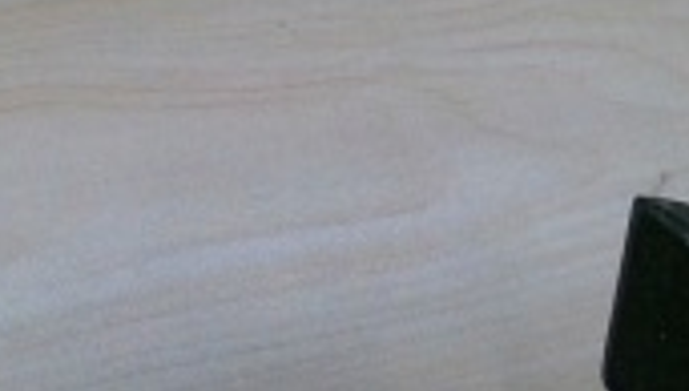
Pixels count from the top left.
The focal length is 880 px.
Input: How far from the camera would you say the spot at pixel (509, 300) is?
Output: Looks like 16 cm.
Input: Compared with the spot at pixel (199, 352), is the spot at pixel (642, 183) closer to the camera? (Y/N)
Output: N
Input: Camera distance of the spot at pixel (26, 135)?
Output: 16 cm, roughly.
